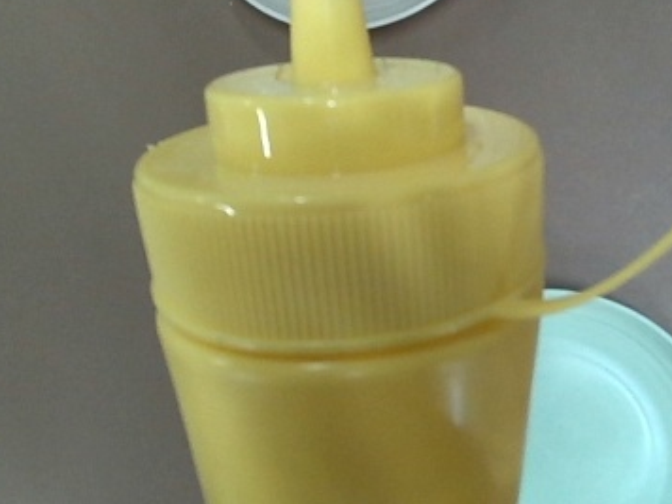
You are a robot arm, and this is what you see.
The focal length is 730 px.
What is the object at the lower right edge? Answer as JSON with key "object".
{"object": "light green round dish"}

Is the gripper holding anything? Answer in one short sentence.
No gripper fingers are visible, so it can't be seen holding anything.

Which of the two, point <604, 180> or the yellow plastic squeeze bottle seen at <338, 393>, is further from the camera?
Comparing the yellow plastic squeeze bottle seen at <338, 393> and point <604, 180>, the more distant object is point <604, 180>.

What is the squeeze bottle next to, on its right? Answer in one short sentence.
The squeeze bottle is next to a pale green round dish.

